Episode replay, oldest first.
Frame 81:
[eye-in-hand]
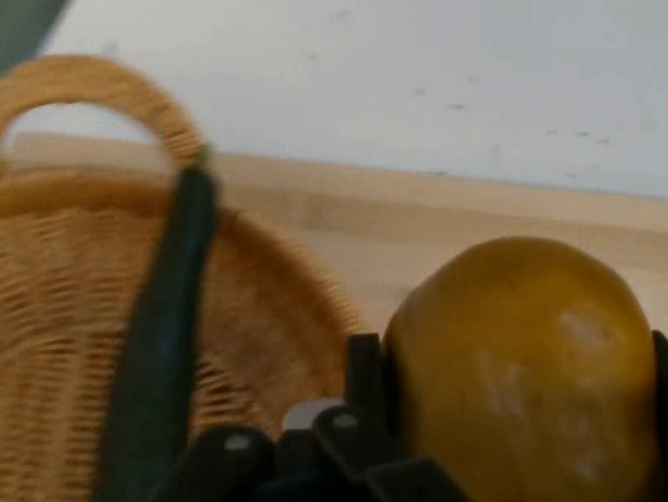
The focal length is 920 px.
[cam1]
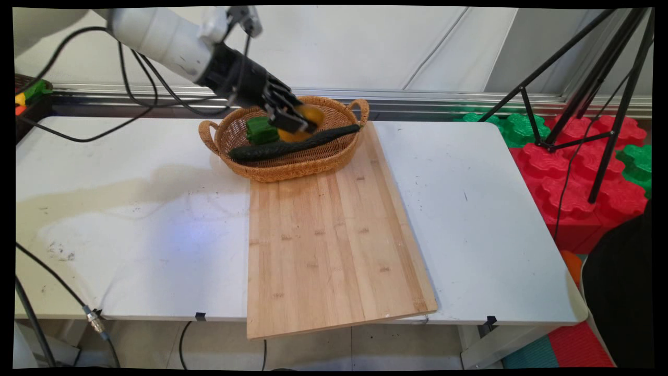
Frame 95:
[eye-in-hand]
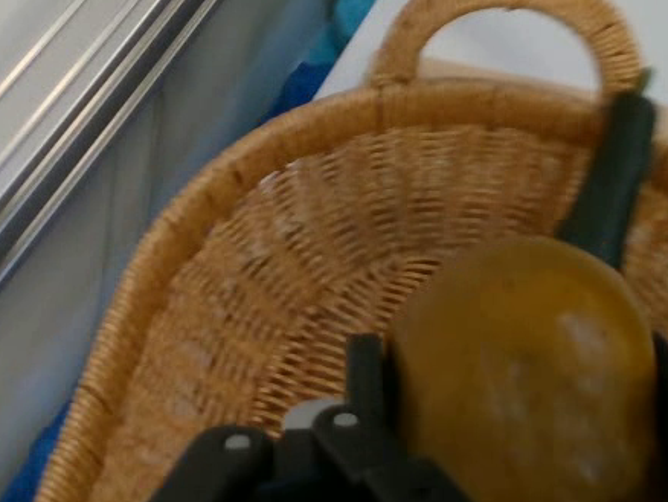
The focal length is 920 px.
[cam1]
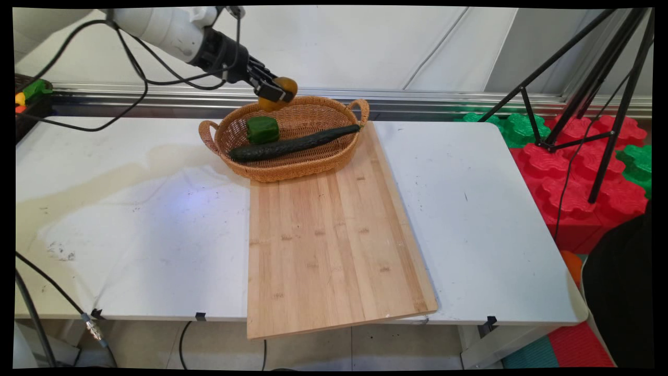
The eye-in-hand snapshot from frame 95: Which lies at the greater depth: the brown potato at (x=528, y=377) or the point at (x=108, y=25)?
The point at (x=108, y=25), I'd say.
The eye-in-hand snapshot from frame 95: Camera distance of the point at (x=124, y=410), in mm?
The camera is 341 mm from the point at (x=124, y=410).
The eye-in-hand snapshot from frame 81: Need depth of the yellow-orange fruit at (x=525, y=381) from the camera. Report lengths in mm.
Close to 155 mm.
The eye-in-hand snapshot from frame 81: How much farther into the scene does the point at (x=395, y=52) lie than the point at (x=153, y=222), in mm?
It's 151 mm farther away.
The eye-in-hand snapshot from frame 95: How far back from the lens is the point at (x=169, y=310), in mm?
About 367 mm.
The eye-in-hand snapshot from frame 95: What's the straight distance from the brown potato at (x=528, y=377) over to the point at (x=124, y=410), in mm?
220 mm
